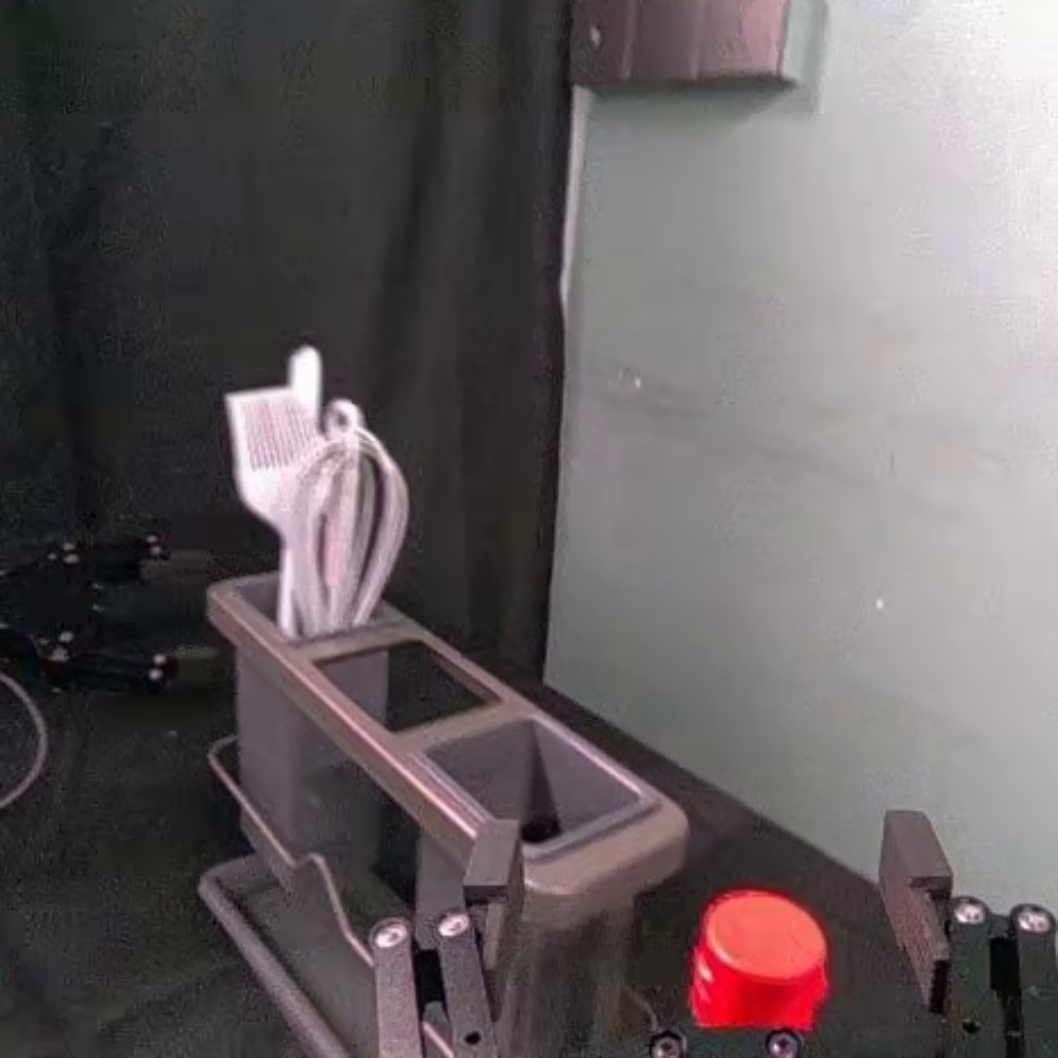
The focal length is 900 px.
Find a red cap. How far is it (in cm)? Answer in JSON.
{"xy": [761, 956], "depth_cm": 20.6}
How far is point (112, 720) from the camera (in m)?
0.555
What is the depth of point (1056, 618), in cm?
70.8
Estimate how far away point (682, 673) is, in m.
0.990
